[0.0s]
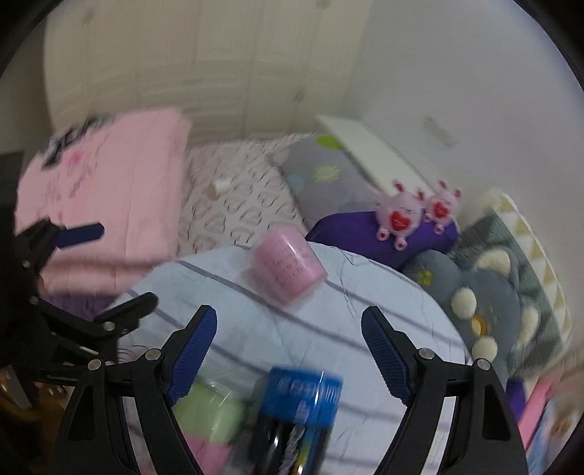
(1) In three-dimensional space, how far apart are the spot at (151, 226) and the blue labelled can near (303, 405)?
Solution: Approximately 0.584 m
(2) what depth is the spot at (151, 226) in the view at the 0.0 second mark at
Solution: Approximately 0.536 m
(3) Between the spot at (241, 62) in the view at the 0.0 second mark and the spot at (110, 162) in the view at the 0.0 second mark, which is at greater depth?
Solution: The spot at (241, 62) in the view at the 0.0 second mark
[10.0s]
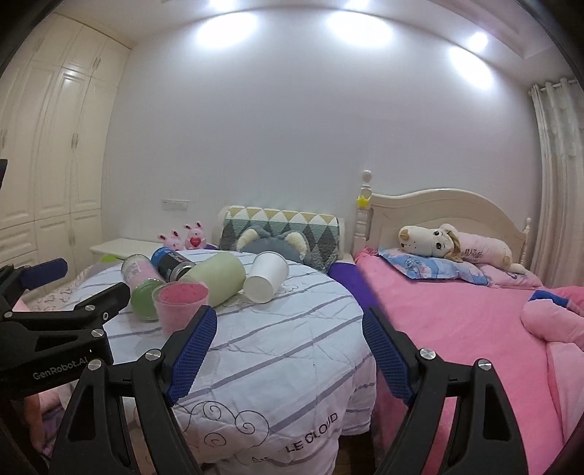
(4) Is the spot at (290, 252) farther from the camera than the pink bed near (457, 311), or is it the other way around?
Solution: The spot at (290, 252)
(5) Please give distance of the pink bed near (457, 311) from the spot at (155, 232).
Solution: Approximately 1.916 m
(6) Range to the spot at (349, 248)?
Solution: Approximately 1.362 m
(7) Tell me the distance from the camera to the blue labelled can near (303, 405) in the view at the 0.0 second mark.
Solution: Approximately 0.137 m
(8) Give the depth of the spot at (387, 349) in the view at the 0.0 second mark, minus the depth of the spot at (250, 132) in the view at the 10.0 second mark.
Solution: -1.198 m
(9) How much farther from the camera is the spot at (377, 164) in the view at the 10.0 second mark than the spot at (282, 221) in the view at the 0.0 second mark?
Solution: 0.358 m
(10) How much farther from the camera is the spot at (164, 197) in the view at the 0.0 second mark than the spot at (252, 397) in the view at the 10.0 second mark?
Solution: 0.432 m
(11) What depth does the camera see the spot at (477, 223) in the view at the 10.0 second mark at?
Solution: Approximately 1.199 m
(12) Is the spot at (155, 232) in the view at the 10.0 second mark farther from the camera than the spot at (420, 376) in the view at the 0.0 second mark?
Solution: Yep
